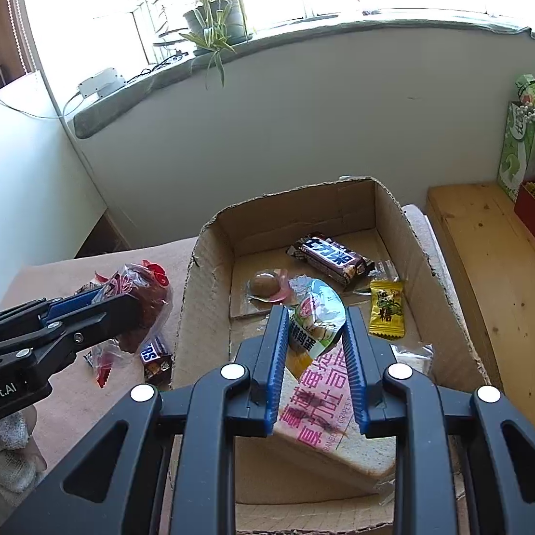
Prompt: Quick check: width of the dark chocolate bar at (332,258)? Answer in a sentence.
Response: To grasp the dark chocolate bar at (332,258), the gripper must open about 3.0 cm.

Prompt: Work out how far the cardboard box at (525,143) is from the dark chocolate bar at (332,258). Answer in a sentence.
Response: distance from the cardboard box at (525,143) to the dark chocolate bar at (332,258) is roughly 60.5 cm

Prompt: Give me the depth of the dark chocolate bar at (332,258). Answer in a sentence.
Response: The camera sees the dark chocolate bar at (332,258) at a depth of 25.2 cm.

